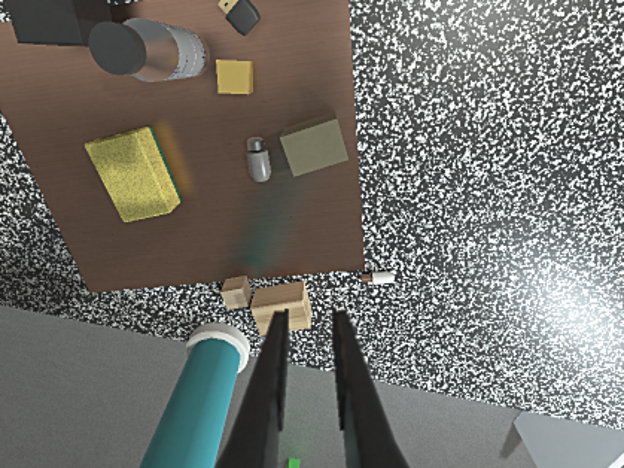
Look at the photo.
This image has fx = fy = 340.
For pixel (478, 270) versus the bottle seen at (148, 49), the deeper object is pixel (478, 270).
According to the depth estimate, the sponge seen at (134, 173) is 35 cm from the camera.
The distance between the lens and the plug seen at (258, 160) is 35 cm.
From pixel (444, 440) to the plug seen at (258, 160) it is 170 cm.
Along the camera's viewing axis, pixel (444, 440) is 156 cm out.
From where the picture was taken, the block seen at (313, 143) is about 32 cm away.
